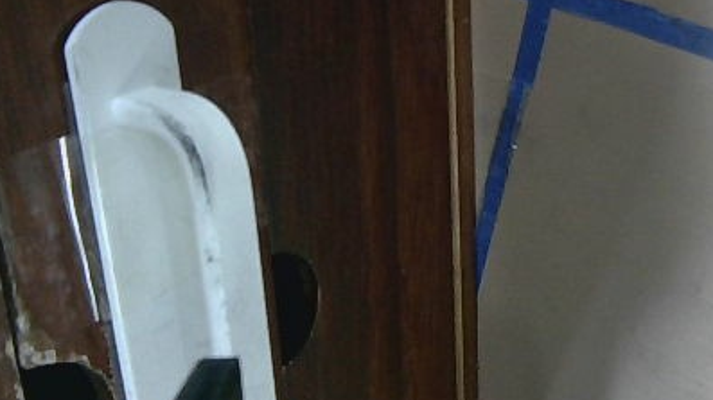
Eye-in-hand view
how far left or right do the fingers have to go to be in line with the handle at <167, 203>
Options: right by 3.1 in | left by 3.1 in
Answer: left by 3.1 in
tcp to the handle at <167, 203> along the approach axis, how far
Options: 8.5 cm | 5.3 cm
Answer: 5.3 cm
